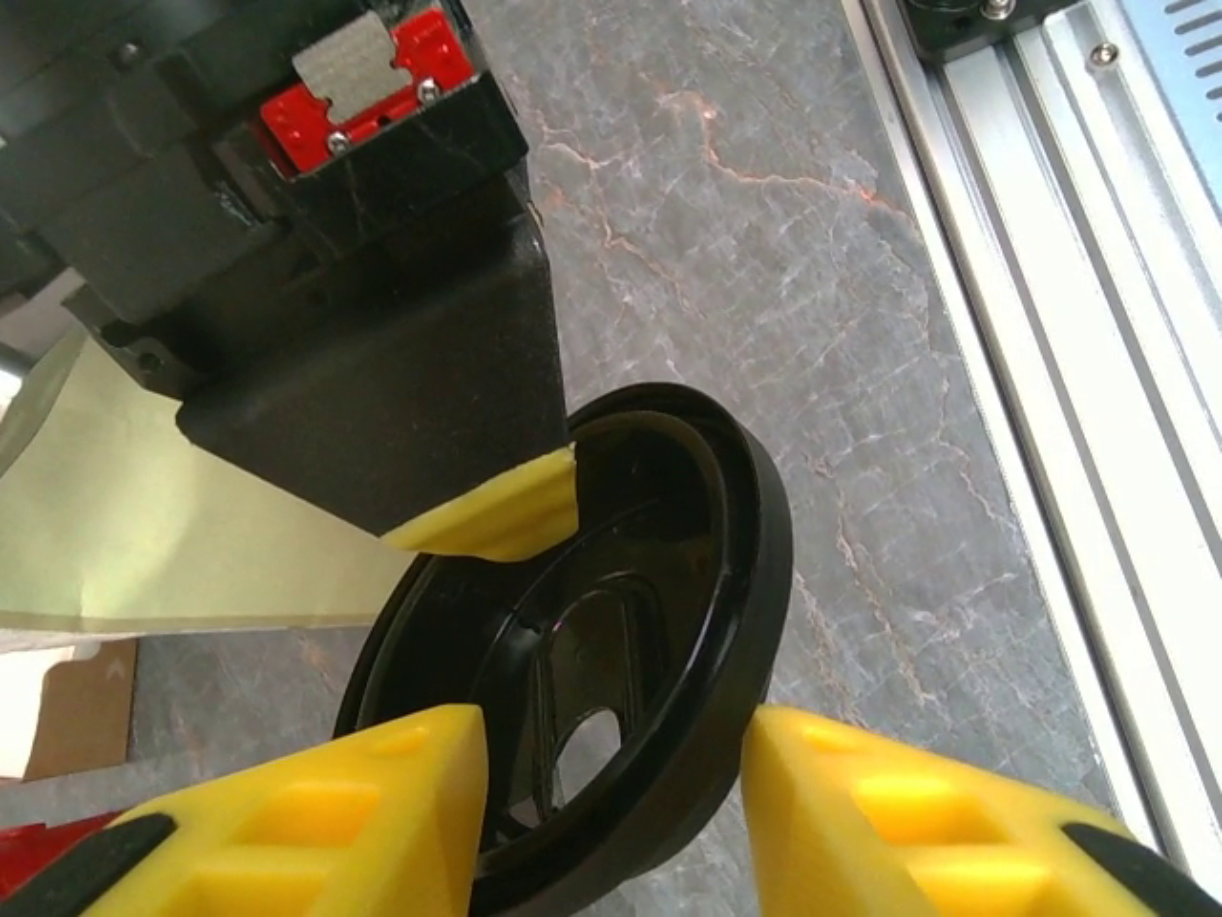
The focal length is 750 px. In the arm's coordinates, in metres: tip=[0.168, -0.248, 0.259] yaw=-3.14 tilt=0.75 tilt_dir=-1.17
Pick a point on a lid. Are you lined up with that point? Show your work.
Lid: at (632, 612)
Where the gripper would land if it went straight down: (616, 736)
Error right in the image ~ -0.011 m, ignoring height (the point only appears right of the landing spot because of the viewpoint)
Error up in the image ~ 0.017 m
Image right, in the arm's axes = (cos(yaw), sin(yaw)) = (cos(-3.14), sin(-3.14)) = (-1.000, -0.002)
Image up, in the arm's axes = (-sin(yaw), cos(yaw)) = (0.002, -1.000)
Move = error right * image right + error up * image up = -0.011 * (-1.000, -0.002) + 0.017 * (0.002, -1.000) = (0.011, -0.017) m
New position = tip + move = (0.168, -0.248) + (0.011, -0.017) = (0.179, -0.265) m
Distance to move = sqrt(0.011**2 + (-0.017)**2) = 0.02025 m
Lined up (within 0.02 m)? 0.02025 >= 0.02, so no
